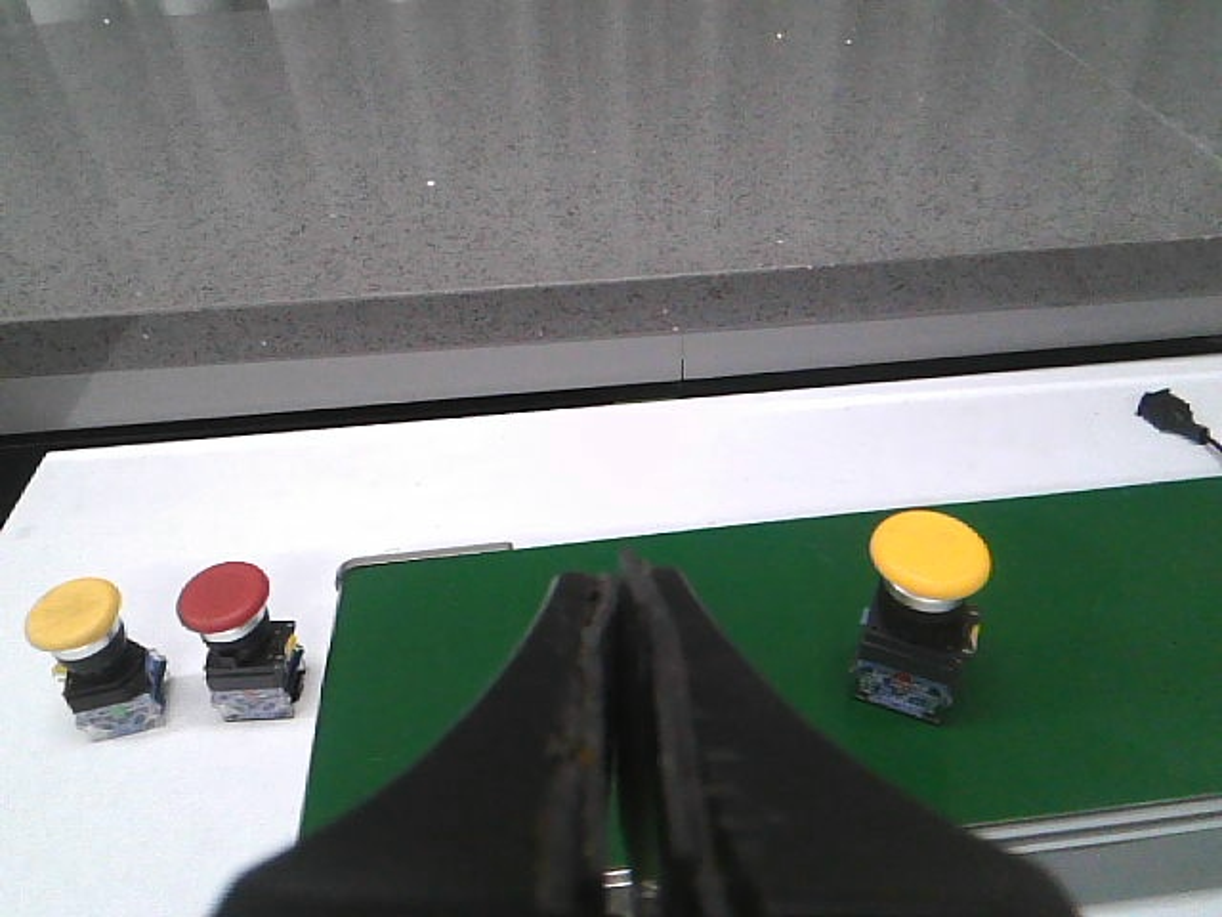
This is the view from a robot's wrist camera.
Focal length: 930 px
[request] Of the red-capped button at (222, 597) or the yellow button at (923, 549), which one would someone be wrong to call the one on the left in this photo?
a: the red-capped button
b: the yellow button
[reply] b
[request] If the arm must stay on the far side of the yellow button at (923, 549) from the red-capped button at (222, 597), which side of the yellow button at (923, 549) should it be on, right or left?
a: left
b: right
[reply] b
